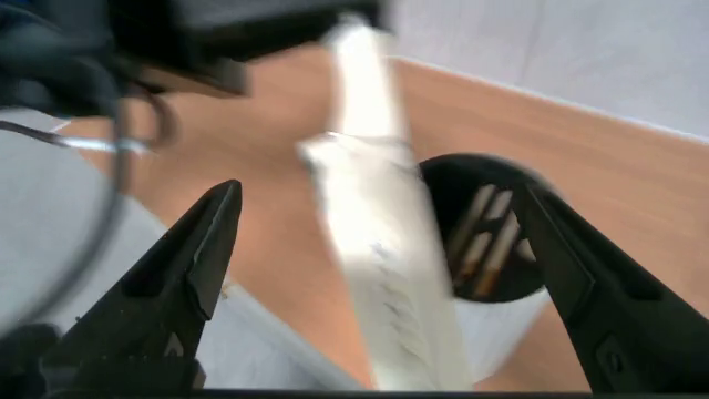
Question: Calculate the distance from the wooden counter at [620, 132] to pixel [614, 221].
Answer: about 18.1 centimeters

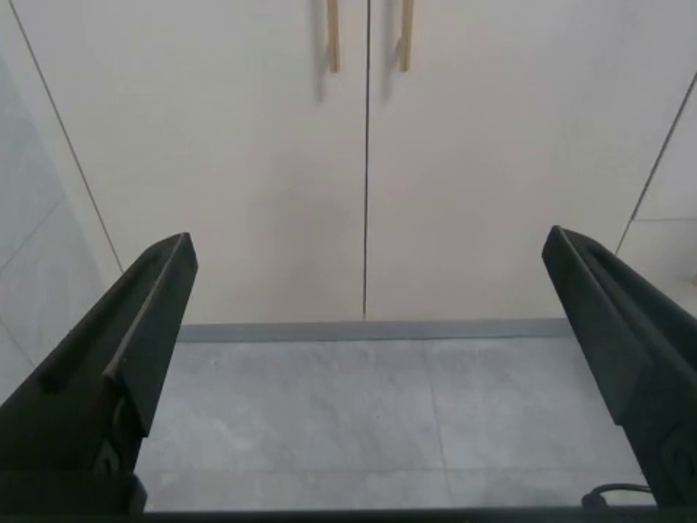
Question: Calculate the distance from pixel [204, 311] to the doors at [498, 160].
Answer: about 55.6 centimeters

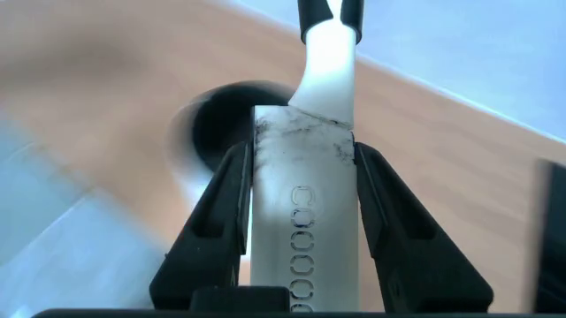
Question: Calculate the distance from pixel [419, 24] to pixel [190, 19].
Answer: about 58.1 centimeters

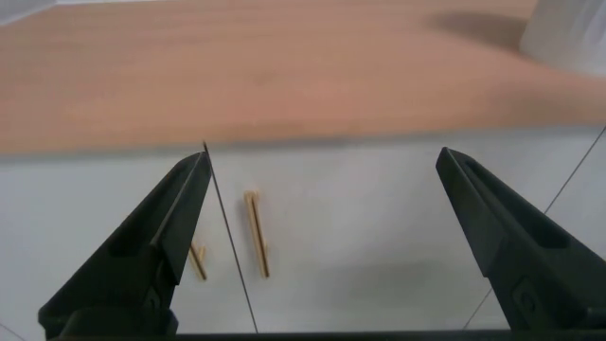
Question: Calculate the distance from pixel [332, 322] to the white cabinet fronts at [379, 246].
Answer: about 25.7 centimeters

